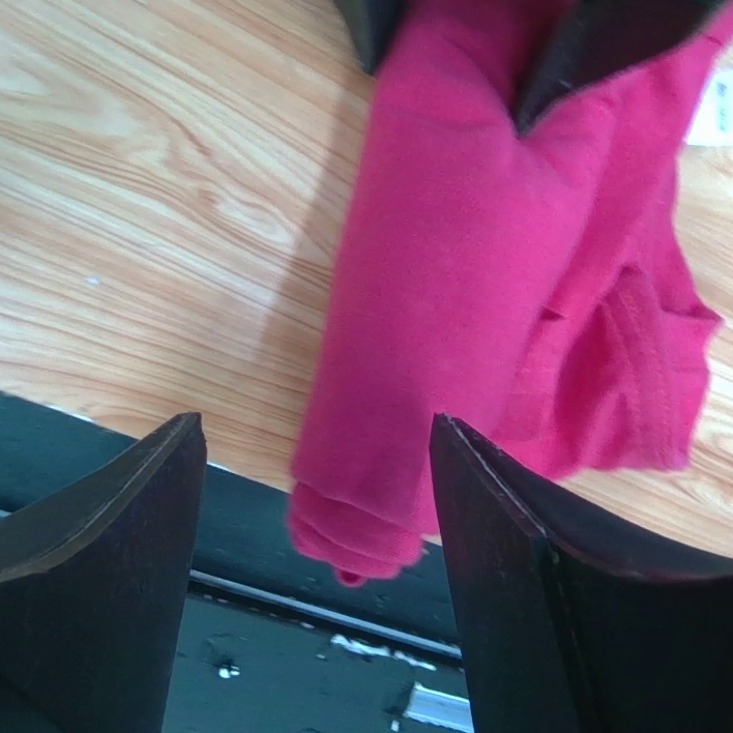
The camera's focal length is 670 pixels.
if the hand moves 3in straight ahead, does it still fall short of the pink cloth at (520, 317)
no

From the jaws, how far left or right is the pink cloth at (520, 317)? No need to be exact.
right: 0.05m

